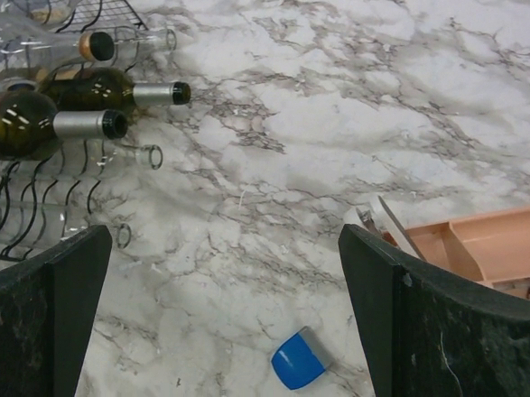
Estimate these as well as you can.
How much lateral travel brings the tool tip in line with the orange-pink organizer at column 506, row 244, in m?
0.248 m right.
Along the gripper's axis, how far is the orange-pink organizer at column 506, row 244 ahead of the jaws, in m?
0.103 m.
